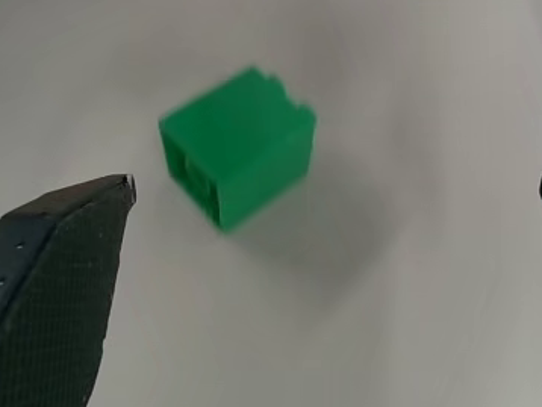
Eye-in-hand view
Q: What's the depth to the green block at pixel (239,141)? Answer in a sentence.
A: It's 17.0cm away.
Q: Before the grasp: does the green block at pixel (239,141) fit within a 2cm grip aperture? Return a boolean.
A: false
